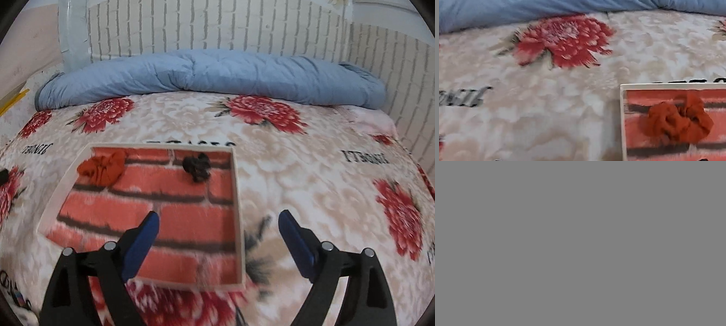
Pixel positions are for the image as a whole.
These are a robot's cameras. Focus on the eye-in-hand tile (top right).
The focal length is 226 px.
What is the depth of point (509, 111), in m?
0.357
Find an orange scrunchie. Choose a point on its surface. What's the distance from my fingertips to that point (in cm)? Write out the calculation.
Where the fingertips would meet: pixel (598, 158), depth: about 13.1 cm
Orange scrunchie: pixel (678, 118), depth: about 26.5 cm
Ahead = object depth - fingertip depth = 26.5 - 13.1 = 13.4 cm
Right of the fingertips: about 9.7 cm
Down from the fingertips: about -1.2 cm
Straight-line distance = sqrt(ahead^2 + right^2 + down^2) = sqrt(13.4^2 + 9.7^2 + (-1.2)^2) = 16.6 cm
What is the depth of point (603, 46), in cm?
50.1
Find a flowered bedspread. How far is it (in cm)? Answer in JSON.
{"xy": [541, 144], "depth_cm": 30.4}
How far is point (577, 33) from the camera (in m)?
0.538
